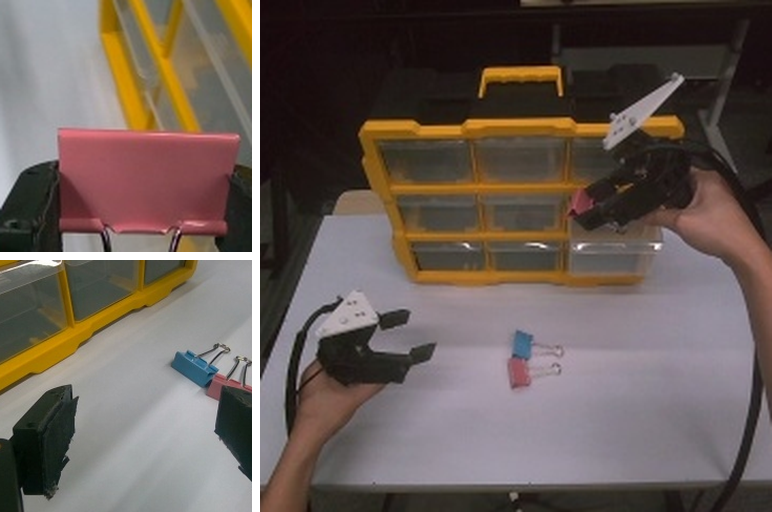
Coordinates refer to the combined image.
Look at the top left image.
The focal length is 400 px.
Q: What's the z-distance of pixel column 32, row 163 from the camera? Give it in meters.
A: approximately 0.368 meters
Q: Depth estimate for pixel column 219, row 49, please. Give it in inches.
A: approximately 7.7 inches
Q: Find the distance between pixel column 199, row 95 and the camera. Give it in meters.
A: approximately 0.247 meters
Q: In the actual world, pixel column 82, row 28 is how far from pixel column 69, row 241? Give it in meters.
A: approximately 0.244 meters
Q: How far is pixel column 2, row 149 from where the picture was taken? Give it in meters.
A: approximately 0.373 meters
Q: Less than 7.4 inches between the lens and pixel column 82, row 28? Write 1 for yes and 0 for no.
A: 0
